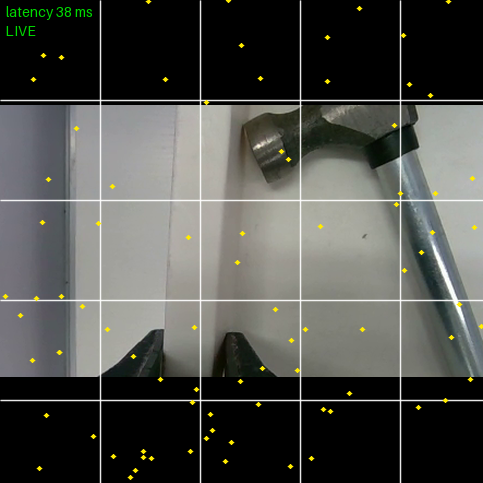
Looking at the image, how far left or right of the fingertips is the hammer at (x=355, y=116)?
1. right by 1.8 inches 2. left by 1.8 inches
1

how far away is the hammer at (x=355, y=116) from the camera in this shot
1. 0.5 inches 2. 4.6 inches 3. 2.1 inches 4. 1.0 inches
2

